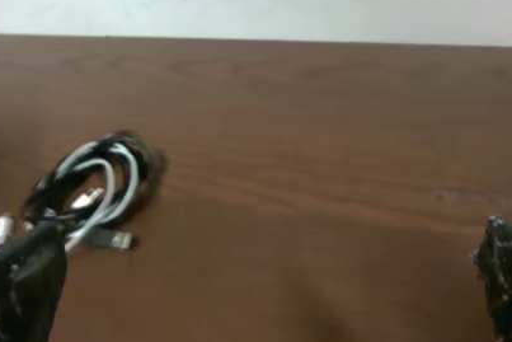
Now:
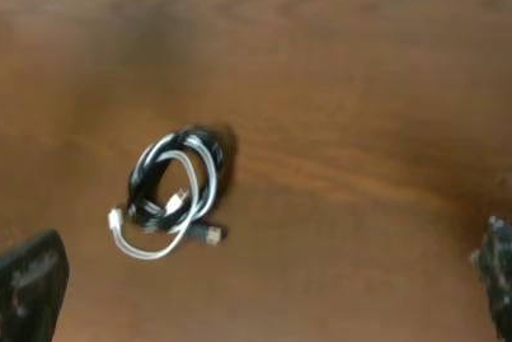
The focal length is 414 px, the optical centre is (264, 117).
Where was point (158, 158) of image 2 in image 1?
[74, 167]
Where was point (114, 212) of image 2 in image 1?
[3, 219]
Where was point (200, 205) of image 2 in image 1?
[109, 209]
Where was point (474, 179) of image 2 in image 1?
[411, 196]
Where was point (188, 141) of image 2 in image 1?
[113, 149]
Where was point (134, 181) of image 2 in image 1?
[38, 188]
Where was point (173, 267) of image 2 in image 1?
hidden
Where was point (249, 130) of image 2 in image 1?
[182, 154]
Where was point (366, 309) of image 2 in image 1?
[295, 317]
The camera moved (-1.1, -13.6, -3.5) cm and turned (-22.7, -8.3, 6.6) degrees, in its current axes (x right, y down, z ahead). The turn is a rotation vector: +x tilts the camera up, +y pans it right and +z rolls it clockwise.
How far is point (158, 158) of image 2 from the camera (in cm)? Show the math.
Same point in image 1: (74, 167)
Lens distortion: small
Without the rotation = (74, 167) rotated by (22.7, 8.3, -6.6) degrees = (137, 20)
Disparity in y = 20 − 158 = -138 px
Pixels from centre = 20 − 117 = -97 px
Depth = (focal length × move down − pixels from centre × move ahead) / disparity = (414 × (-13.6) − (-97) × (-3.5)) / (-138) = (-5630.4 − 339.5) / (-138) = -5969.9 / (-138) = 43.3 cm
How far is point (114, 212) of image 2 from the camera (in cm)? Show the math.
Same point in image 1: (3, 219)
Lens distortion: small
Without the rotation = (3, 219) rotated by (22.7, 8.3, -6.6) degrees = (89, 75)
Disparity in y = 75 − 212 = -137 px
Pixels from centre = 75 − 117 = -42 px
Depth = (focal length × move down − pixels from centre × move ahead) / disparity = (414 × (-13.6) − (-42) × (-3.5)) / (-137) = (-5630.4 − 147) / (-137) = -5777.4 / (-137) = 42.2 cm
